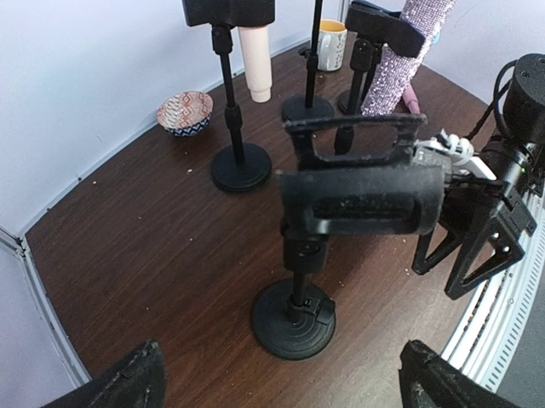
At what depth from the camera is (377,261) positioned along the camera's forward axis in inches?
16.65

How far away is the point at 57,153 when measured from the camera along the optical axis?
45.5cm

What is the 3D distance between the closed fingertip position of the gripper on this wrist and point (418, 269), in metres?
0.223

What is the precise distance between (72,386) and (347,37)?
1.123m

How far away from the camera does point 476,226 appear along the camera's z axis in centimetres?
18.9

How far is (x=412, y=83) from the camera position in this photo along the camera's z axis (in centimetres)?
67.3

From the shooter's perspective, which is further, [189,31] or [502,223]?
[189,31]

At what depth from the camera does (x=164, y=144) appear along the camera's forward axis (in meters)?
0.549

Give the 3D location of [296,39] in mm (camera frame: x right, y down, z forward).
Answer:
(52, -541, 784)

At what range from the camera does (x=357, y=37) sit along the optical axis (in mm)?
251

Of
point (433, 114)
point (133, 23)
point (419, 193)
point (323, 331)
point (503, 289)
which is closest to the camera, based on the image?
point (419, 193)

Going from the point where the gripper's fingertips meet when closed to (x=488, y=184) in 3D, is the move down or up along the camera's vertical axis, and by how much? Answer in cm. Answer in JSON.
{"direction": "up", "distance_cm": 7.6}

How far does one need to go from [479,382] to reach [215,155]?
59.7 cm

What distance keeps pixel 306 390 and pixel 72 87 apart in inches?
25.14

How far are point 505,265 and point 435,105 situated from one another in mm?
581

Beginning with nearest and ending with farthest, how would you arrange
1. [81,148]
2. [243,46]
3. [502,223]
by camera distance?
[502,223], [243,46], [81,148]

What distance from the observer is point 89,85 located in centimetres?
43.3

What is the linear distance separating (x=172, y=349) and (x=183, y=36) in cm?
60.6

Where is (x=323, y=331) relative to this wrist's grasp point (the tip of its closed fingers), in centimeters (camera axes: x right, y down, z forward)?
(5.6, 10.4, 26.1)

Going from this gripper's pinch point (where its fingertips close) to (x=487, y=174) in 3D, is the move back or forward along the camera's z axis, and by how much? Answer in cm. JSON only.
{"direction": "forward", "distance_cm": 10.6}

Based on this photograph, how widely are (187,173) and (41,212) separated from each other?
1.184 feet

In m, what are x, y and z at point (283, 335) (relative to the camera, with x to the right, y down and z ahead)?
(0.004, 0.161, 0.352)

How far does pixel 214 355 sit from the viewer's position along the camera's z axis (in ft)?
1.159

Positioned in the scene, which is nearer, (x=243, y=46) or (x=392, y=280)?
(x=243, y=46)

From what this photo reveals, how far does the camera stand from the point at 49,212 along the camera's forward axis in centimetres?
46.8

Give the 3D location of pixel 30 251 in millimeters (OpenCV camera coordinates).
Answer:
(-507, 78, 426)

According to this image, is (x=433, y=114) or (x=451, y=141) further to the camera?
(x=433, y=114)
